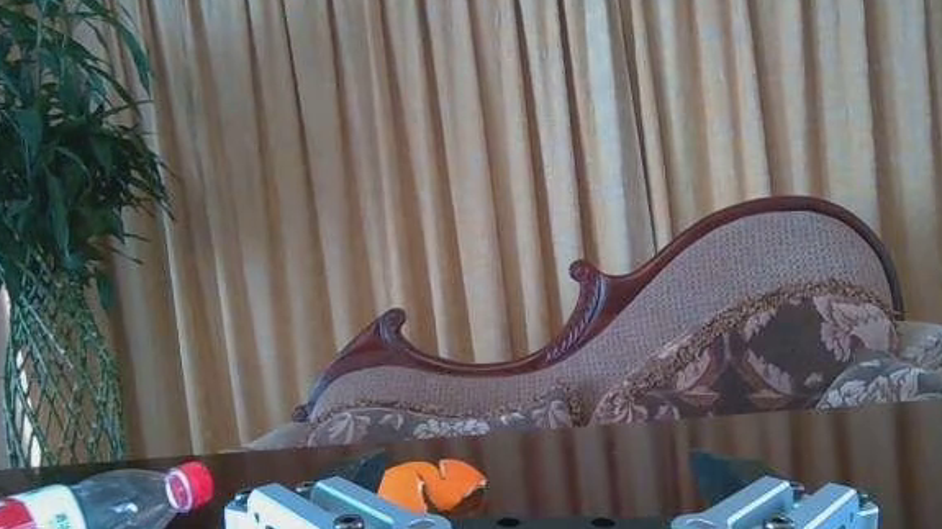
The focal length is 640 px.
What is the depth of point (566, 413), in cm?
161.8
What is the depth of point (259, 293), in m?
2.51
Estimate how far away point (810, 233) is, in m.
1.65
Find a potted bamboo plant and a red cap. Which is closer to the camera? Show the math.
Potted bamboo plant: pixel (74, 161), depth ≈ 177.9 cm
Red cap: pixel (190, 482), depth ≈ 44.4 cm
Compare the depths: 44.4 < 177.9
Answer: red cap
